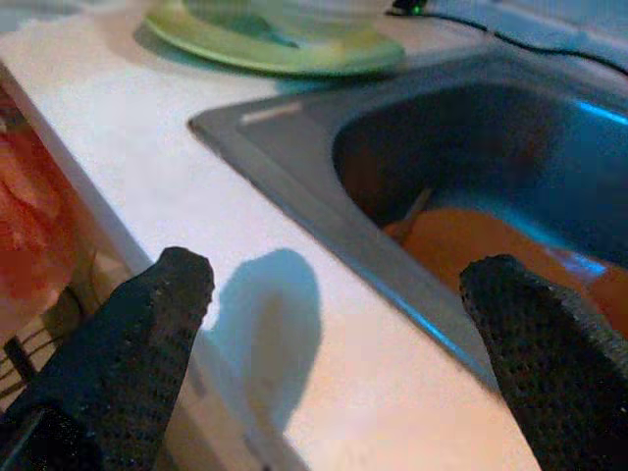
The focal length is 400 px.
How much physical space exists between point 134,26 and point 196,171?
228 millimetres

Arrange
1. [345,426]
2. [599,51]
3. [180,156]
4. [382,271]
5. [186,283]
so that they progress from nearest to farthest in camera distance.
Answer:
[186,283]
[345,426]
[382,271]
[180,156]
[599,51]

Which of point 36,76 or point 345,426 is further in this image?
point 36,76

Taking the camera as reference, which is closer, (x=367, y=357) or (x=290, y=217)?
(x=367, y=357)

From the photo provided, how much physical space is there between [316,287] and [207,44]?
0.829ft

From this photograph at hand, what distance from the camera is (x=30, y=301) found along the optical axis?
1.329ft

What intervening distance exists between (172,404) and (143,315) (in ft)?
0.073

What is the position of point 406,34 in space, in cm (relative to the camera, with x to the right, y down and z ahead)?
(11.0, -22.6, 45.2)

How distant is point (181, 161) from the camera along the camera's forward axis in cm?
20.9

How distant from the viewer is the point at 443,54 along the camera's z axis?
424mm

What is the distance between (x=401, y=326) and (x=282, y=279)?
5.0 centimetres

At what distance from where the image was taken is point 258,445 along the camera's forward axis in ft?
0.450

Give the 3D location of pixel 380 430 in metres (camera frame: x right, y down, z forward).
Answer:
(0.021, 0.061, 0.120)

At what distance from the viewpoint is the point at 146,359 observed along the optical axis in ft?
0.218

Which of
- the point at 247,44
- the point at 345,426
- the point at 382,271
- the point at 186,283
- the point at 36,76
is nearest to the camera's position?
the point at 186,283

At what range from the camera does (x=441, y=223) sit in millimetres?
412

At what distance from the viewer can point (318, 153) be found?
232 millimetres

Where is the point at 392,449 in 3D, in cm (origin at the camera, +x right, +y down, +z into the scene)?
(2.4, 6.5, 11.6)

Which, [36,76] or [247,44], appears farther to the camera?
[247,44]

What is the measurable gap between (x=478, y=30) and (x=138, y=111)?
45.4cm

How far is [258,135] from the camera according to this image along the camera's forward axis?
23.4 cm

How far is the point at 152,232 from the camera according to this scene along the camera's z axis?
0.170 m
